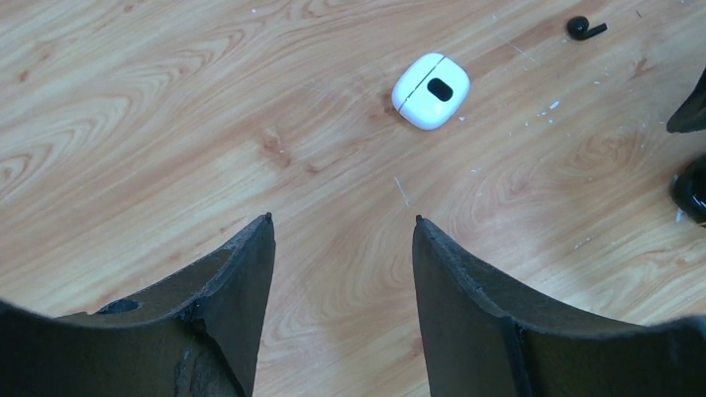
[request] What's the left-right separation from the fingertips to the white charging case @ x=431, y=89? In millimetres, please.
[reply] right: 59 millimetres
